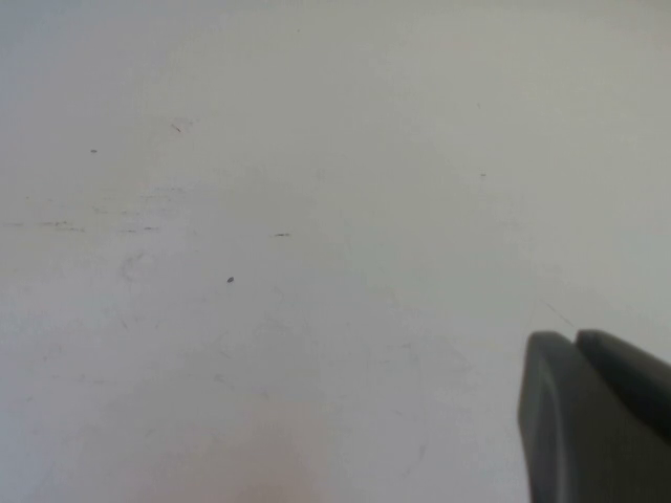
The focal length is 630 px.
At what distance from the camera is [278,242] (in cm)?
37.9

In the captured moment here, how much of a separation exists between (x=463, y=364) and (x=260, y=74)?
322 mm

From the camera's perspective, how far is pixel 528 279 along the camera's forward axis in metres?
0.349

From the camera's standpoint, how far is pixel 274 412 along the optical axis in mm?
285

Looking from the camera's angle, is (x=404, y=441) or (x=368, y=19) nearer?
(x=404, y=441)

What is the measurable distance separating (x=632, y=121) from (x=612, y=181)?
0.084 metres

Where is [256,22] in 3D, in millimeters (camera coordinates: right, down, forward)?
(-65, -217, 583)

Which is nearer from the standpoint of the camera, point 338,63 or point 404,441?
point 404,441

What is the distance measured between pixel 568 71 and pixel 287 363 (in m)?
0.365

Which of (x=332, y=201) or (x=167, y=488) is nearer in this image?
(x=167, y=488)

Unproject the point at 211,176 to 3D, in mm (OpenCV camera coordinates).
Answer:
(-78, -56, 427)

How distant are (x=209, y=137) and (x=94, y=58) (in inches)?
6.22

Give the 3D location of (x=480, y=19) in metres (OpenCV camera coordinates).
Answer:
(0.140, -0.219, 0.583)

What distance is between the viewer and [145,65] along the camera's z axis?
1.749ft

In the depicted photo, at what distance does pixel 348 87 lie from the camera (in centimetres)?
50.9

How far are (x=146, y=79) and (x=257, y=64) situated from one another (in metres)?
0.091

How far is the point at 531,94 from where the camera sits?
497mm

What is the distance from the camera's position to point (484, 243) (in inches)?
14.72

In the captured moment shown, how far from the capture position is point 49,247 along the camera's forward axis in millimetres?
376

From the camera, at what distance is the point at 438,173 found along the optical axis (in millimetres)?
428

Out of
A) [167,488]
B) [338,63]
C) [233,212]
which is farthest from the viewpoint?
[338,63]

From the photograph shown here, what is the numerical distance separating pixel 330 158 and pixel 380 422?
219 millimetres

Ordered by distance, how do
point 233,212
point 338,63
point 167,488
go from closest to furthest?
point 167,488, point 233,212, point 338,63
